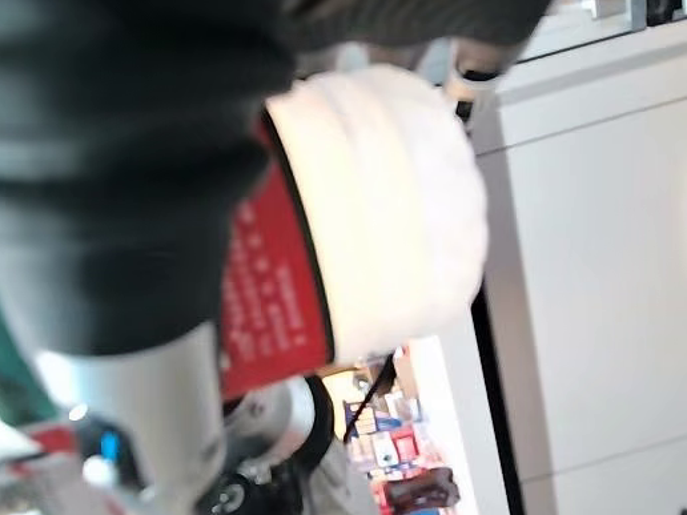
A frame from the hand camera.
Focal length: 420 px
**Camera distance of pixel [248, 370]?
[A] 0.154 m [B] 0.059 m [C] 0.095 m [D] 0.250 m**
[C] 0.095 m

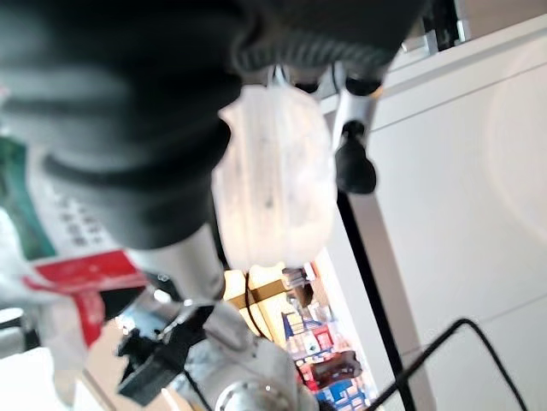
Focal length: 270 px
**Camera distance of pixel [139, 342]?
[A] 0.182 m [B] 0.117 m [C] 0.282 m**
[A] 0.182 m

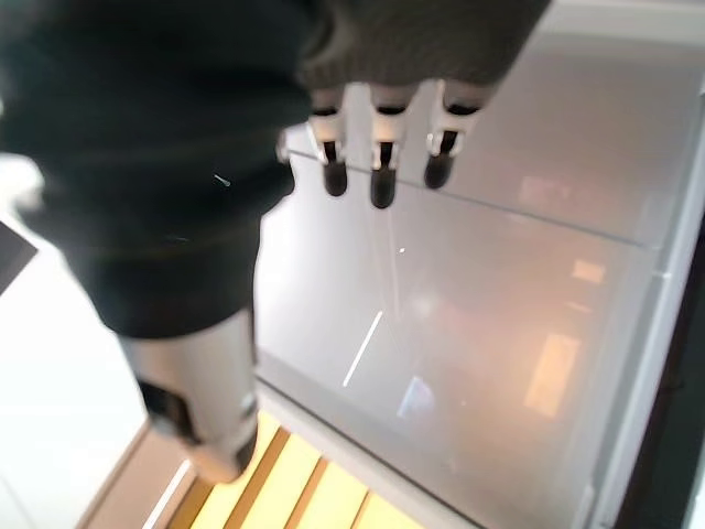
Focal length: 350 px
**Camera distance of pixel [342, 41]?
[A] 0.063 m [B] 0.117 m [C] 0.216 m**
[A] 0.063 m

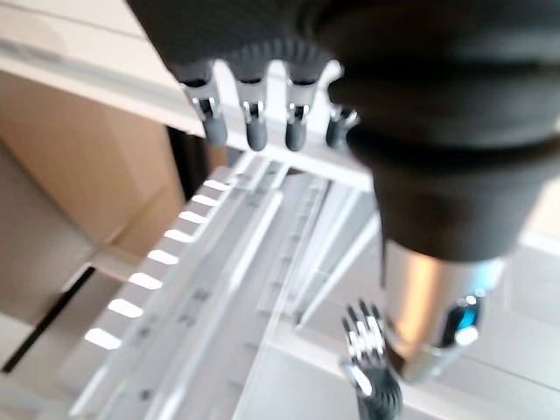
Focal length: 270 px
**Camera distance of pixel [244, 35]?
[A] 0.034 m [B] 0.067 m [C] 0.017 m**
[B] 0.067 m

